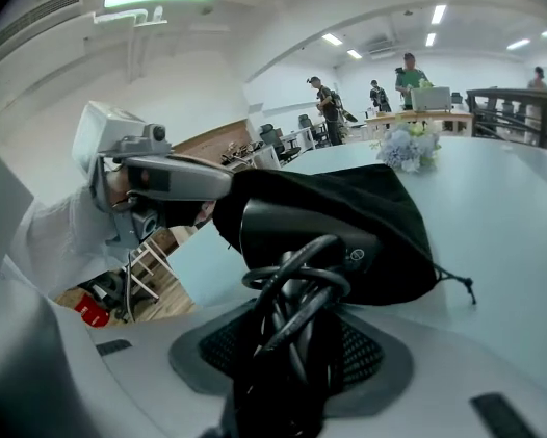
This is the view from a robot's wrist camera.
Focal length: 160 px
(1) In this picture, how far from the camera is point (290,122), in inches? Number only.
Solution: 152.6
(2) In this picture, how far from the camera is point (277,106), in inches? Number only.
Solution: 135.9
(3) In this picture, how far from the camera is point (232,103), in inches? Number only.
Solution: 107.5
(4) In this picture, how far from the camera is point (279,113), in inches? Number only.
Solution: 139.7
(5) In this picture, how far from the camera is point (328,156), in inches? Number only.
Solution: 22.6
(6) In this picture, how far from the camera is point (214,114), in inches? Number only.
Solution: 101.0
